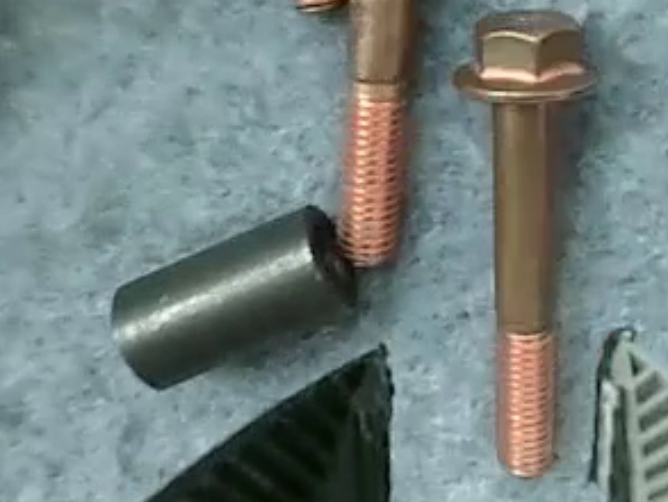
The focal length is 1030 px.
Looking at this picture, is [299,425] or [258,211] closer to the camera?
[299,425]

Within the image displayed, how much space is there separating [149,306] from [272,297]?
2.0 cm

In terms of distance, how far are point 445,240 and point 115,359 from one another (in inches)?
2.37

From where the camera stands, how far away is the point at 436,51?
0.498 feet

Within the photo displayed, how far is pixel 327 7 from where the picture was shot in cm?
14.8

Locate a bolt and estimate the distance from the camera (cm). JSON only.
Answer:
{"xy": [520, 224], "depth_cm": 14.8}

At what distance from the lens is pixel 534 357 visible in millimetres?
160

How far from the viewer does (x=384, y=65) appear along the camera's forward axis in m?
0.145

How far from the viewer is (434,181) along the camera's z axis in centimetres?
15.9

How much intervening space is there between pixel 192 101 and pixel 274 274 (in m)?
0.031

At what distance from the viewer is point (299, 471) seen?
0.110 metres

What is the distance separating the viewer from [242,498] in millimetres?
105

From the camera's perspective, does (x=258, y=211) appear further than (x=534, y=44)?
Yes

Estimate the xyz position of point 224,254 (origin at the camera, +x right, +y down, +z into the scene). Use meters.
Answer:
(-0.016, 0.000, 0.158)

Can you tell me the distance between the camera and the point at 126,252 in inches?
6.77

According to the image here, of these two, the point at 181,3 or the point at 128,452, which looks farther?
the point at 128,452

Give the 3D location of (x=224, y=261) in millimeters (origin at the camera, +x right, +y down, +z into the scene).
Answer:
(-16, 1, 157)

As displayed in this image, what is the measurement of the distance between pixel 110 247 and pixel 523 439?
2.91 inches
